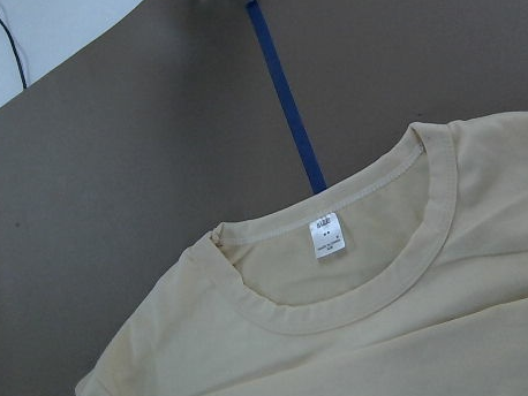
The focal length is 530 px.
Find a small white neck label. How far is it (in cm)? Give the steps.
Pixel: (326, 231)
Edges: (321, 218), (331, 253)
Size in the image = sqrt((331 - 321)^2 + (253 - 218)^2) = 36 px
Real size: about 2.4 cm
Depth = focal length * real size / size in the image = 530 * 2.4 / 36 = 35.3 cm
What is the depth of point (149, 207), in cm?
40.7
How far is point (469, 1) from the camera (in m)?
0.33
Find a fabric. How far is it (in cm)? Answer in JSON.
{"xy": [498, 305], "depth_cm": 29.1}
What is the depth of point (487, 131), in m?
0.30
